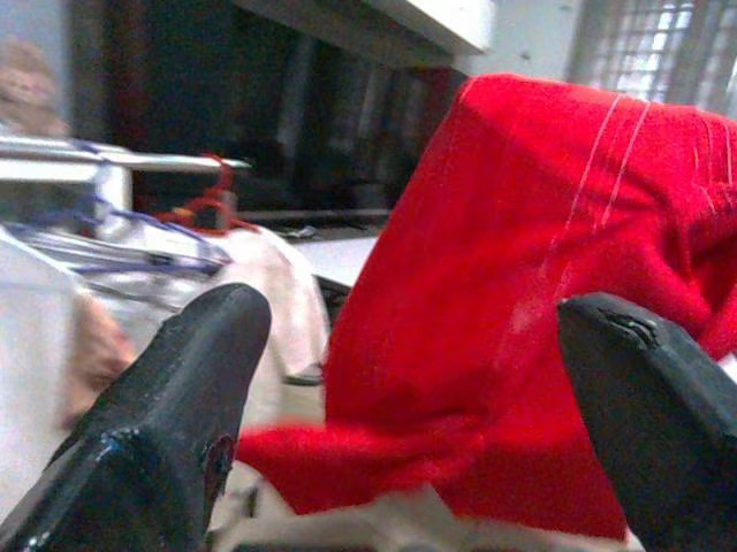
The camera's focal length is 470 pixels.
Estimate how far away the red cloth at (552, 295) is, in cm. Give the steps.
Actual size: about 26.9 cm
Edges: (433, 485), (672, 107)
Size in the image = sqrt((672 - 433)^2 + (485 - 107)^2) = 447 px
Distance = focal length * actual size / size in the image = 470 * 26.9 / 447 = 28.3 cm
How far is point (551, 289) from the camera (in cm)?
22.4
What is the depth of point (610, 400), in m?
0.081
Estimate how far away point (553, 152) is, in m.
0.274
